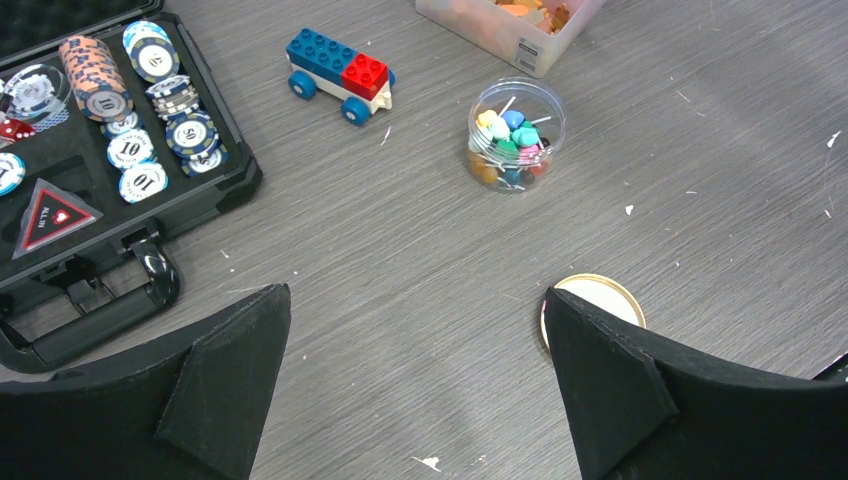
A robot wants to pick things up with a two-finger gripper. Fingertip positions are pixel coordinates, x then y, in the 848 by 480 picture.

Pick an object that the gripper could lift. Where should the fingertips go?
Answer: [[60, 87], [130, 65]]

